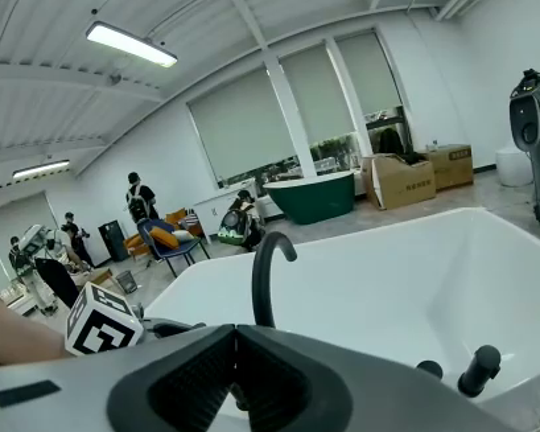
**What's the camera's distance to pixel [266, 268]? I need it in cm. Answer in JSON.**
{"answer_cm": 25.0}

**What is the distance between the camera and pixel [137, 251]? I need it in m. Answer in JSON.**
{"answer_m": 3.370}

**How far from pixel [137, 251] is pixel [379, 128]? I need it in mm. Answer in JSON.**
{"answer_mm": 4790}

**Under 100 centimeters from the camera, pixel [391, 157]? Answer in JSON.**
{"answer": false}

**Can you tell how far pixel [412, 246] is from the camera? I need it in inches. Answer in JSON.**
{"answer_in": 30.2}

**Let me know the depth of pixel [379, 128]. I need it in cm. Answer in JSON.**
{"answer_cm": 284.4}

